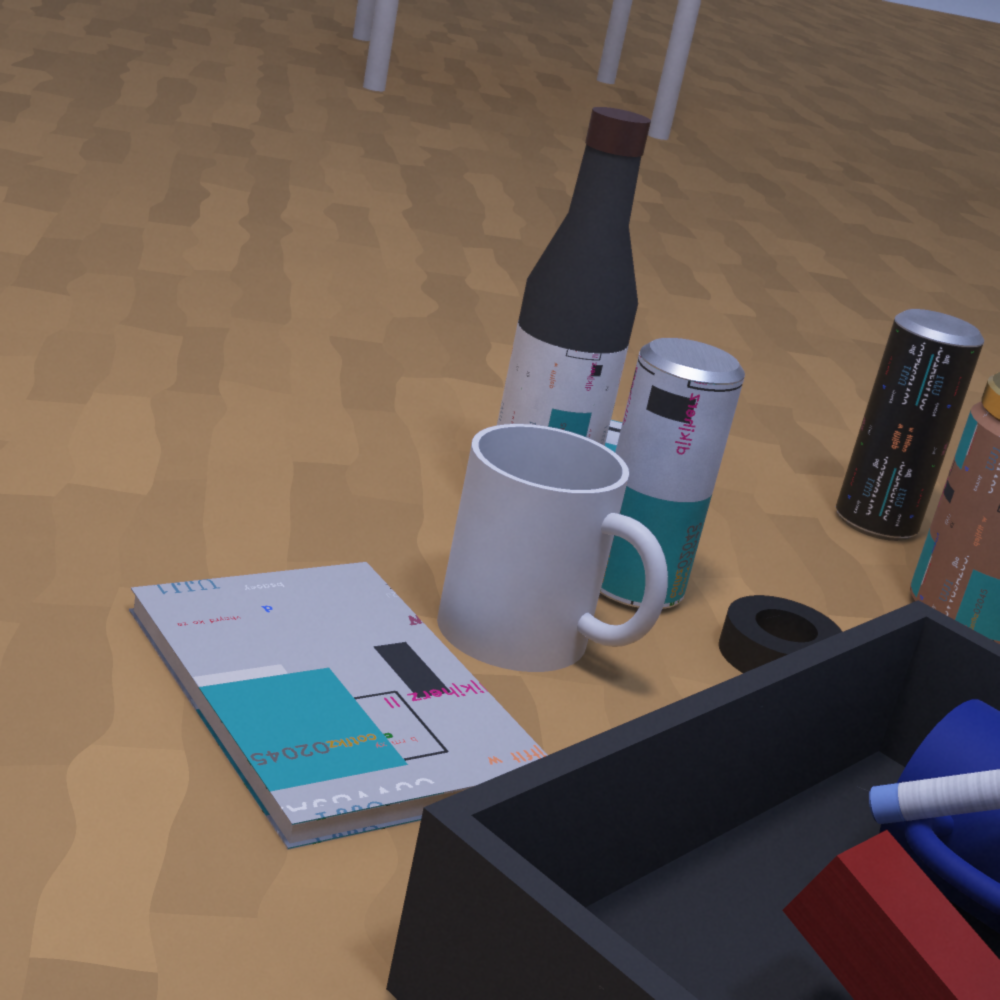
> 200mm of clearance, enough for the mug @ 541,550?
yes
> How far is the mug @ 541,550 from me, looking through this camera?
678mm
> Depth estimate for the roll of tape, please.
774mm
